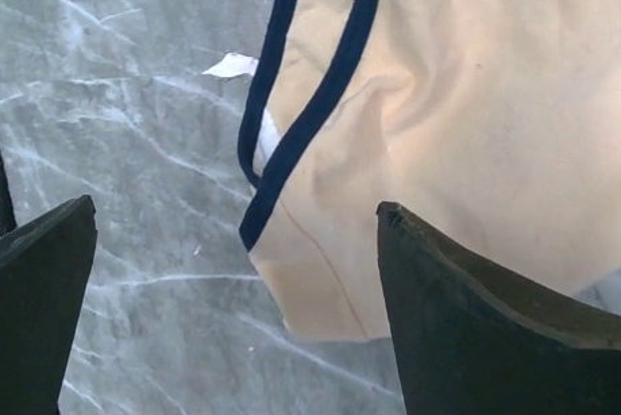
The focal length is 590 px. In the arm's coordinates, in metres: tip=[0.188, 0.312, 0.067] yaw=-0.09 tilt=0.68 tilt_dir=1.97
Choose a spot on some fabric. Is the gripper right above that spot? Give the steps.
Fabric: at (535, 76)
Spot straight below the gripper: (295, 153)
Offset right in the image: about 0.069 m
Offset up in the image: about 0.031 m
Image right, in the arm's axes = (cos(yaw), sin(yaw)) = (cos(-0.09), sin(-0.09)) = (0.996, -0.090)
Image up, in the arm's axes = (-sin(yaw), cos(yaw)) = (0.090, 0.996)
Move = offset right * image right + offset up * image up = 0.069 * (0.996, -0.090) + 0.031 * (0.090, 0.996) = (0.072, 0.025) m
New position = tip + move = (0.188, 0.312) + (0.072, 0.025) = (0.260, 0.337) m
Distance to move = sqrt(0.072^2 + 0.025^2) = 0.076 m
Lined up (within 0.02 m)? 0.076 >= 0.02, so no
